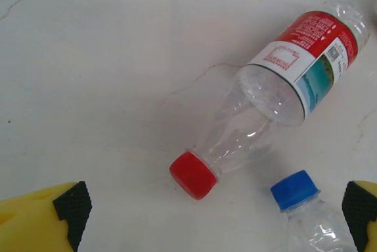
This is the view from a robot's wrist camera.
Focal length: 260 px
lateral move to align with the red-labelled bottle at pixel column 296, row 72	right by 6.2 cm
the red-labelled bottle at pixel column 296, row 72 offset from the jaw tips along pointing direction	11.5 cm
